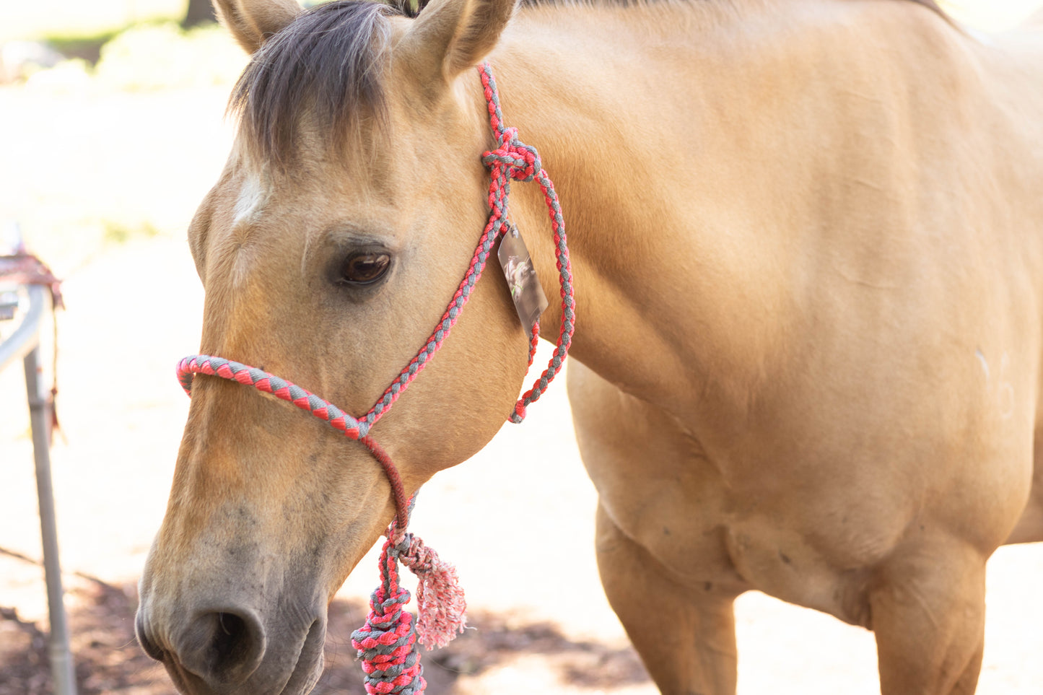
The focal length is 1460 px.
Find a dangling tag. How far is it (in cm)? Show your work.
Pixel: (522, 278)
Edge pixels: (508, 227), (531, 337)
Span in the image = sqrt((531 - 508)**2 + (337 - 227)**2) = 112 px
Real span ~ 9.0 cm
Depth = focal length * real span / span in the image = 1460 * 9.0 / 112 = 117.3 cm
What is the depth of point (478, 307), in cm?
116.0
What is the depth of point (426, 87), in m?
1.140
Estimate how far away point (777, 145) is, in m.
1.363
